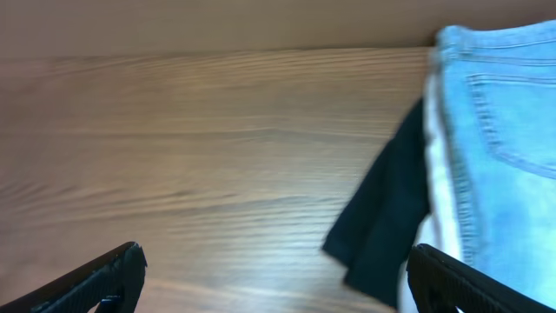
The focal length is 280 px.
* **fingertips to the denim shorts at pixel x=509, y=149 along approach axis (inches):** 8.1
* **fingertips to the black garment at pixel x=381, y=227 along approach axis (inches):** 7.9
* **sideways offset of the black garment from fingertips (inches; count right as positive):** 5.0
